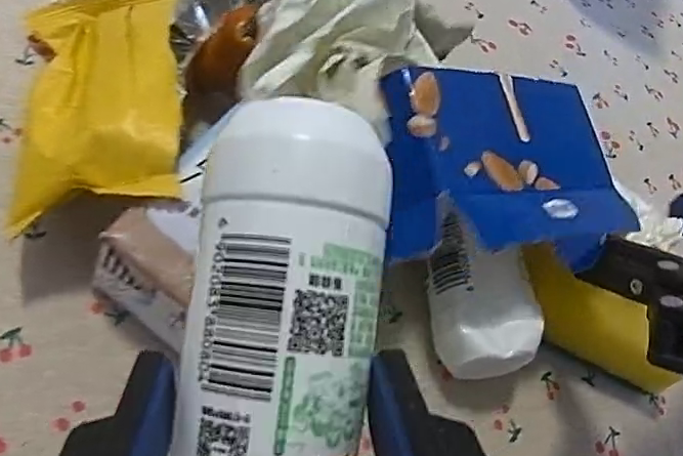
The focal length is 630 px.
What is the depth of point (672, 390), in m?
0.246
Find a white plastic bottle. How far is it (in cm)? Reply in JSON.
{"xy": [297, 180], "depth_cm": 11.2}
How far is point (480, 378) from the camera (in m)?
0.212
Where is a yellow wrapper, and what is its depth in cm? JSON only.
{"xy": [103, 106], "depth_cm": 19.1}
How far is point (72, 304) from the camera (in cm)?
19.5
